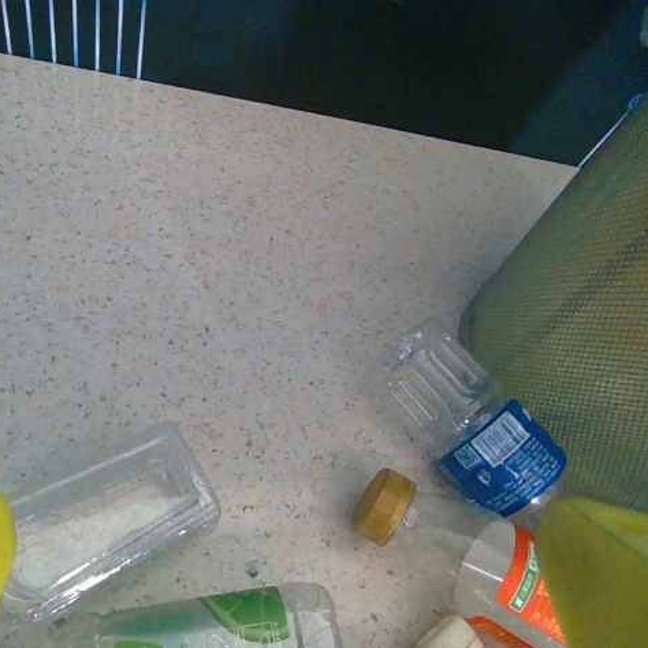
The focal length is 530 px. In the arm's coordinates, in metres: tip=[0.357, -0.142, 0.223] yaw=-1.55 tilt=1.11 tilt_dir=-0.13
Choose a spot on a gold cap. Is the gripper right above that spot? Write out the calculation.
Gold cap: pixel (386, 499)
Going straight down, the gripper lands at: (163, 621)
Offset right in the picture ≈ 0.112 m
Offset up in the picture ≈ 0.063 m
Picture right, in the arm's axes = (cos(yaw), sin(yaw)) = (cos(-1.55), sin(-1.55)) = (0.021, -1.000)
Picture up, in the arm's axes = (-sin(yaw), cos(yaw)) = (1.000, 0.021)
Move = offset right × picture right + offset up × picture up = 0.112 × (0.021, -1.000) + 0.063 × (1.000, 0.021) = (0.065, -0.111) m
Goal = tip + move = (0.357, -0.142) + (0.065, -0.111) = (0.422, -0.253) m
Length of the move = √(0.065² + (-0.111)²) = 0.129 m
Lined up (within 0.02 m)? 0.129 ≥ 0.02, so no
